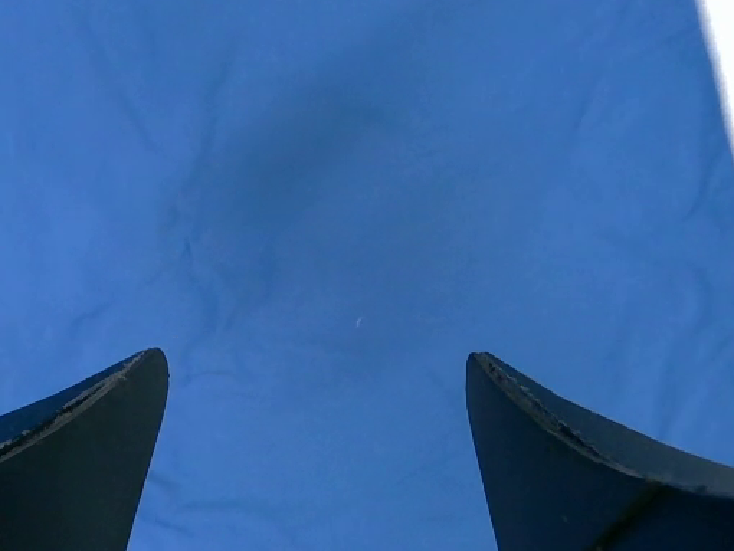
Q1. i need the depth for point column 449, row 429
(in inches) A rough figure will do.
A1. 14 in

Q2. i need the depth for point column 521, row 486
(in inches) A rough figure will do.
A2. 4 in

Q3. i need the depth for point column 36, row 453
(in inches) A rough figure will do.
A3. 3 in

Q4. i need the depth for point column 633, row 347
(in inches) A rough figure will do.
A4. 14 in

Q5. i need the depth for point column 484, row 311
(in inches) A rough figure will do.
A5. 13 in

Q6. i need the depth for point column 443, row 406
(in inches) A rough figure will do.
A6. 14 in

